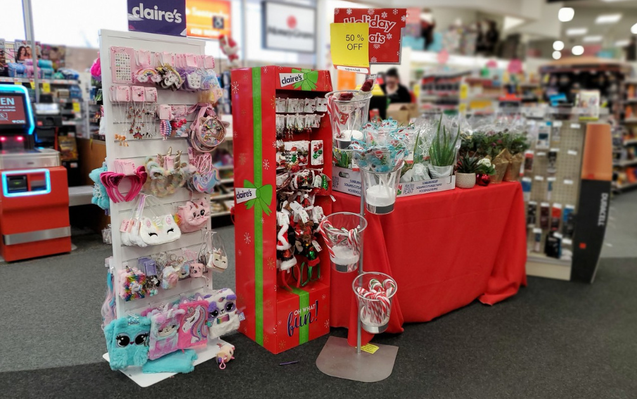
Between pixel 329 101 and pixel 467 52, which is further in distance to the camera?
pixel 467 52

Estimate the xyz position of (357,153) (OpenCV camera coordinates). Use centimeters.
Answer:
(19, -23, 237)

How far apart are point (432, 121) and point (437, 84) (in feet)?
18.5

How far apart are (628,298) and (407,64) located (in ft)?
20.1

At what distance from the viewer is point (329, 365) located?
265 centimetres

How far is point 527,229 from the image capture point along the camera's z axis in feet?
14.2

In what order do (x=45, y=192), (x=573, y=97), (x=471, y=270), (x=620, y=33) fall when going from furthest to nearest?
(x=620, y=33)
(x=573, y=97)
(x=45, y=192)
(x=471, y=270)

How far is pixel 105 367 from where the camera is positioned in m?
2.57

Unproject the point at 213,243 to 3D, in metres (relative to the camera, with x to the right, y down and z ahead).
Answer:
(-0.62, 0.26, 2.83)

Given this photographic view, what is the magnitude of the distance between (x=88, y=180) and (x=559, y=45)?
46.8ft

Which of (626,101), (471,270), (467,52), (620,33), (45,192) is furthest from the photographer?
(620,33)

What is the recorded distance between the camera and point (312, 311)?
2904mm

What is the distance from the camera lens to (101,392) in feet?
7.70

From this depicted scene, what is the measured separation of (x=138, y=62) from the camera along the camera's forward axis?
7.71 feet

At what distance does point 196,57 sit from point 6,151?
160cm

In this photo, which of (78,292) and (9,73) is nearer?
(78,292)

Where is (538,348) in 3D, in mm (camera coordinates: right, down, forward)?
(1349, 916, 2924)

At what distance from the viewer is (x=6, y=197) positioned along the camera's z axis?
13.1 feet

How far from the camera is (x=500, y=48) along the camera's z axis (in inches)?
469

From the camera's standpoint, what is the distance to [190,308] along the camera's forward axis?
2.63 metres

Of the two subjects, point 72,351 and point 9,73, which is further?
point 9,73

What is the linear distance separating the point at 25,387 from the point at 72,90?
11.9 ft

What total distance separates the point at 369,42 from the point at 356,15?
0.19 meters
